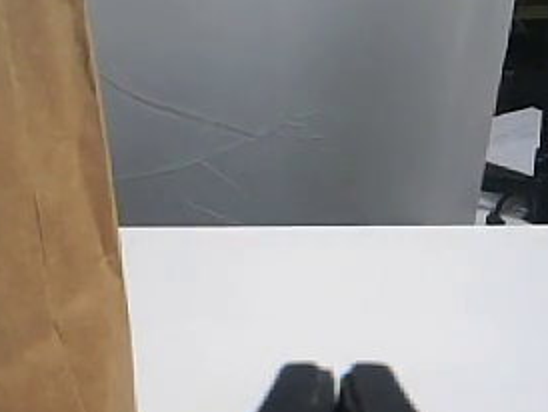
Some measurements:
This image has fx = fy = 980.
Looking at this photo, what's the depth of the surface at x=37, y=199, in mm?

298 millimetres.

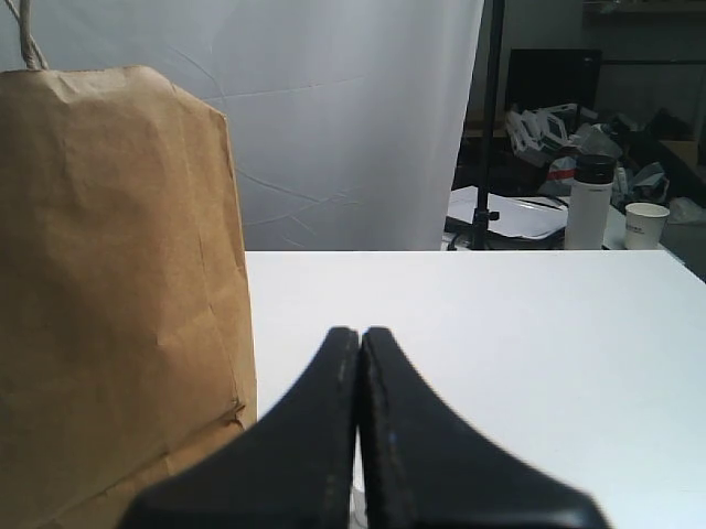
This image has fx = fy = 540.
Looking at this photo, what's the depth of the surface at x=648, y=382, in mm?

473 millimetres.

